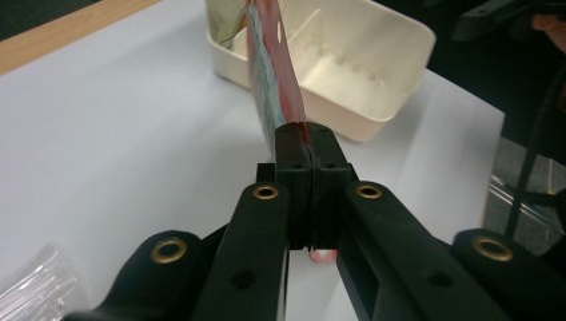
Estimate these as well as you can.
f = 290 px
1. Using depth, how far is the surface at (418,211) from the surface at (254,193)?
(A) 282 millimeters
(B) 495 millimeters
A
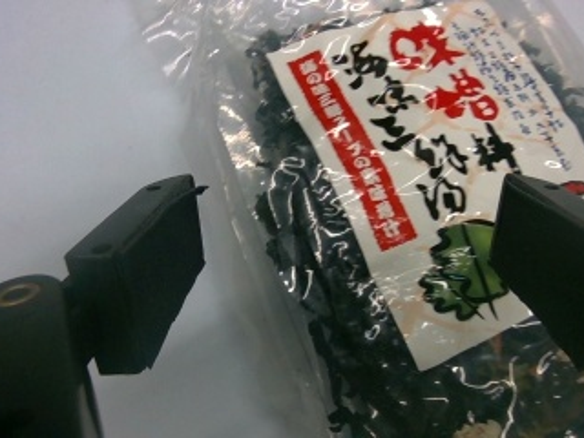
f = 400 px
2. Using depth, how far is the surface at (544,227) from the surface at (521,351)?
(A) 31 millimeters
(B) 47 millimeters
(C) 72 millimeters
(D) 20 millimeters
B
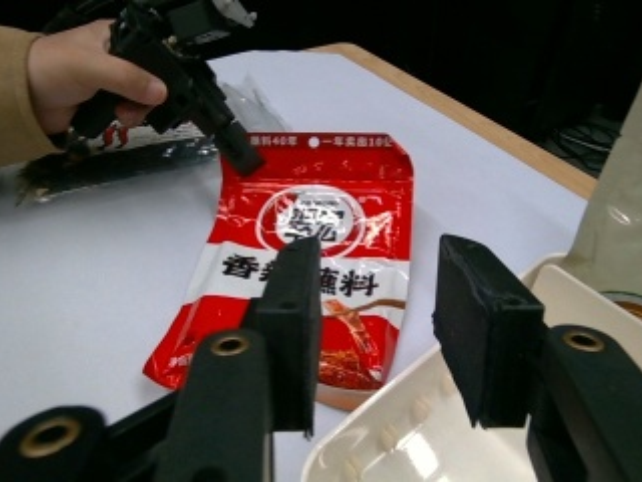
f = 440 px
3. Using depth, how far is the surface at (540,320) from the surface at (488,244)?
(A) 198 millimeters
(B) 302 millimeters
B
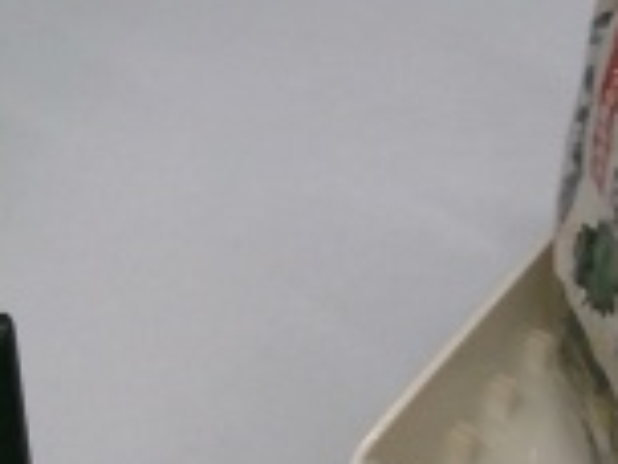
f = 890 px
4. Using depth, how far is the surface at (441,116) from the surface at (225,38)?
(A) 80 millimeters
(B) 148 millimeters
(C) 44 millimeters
B
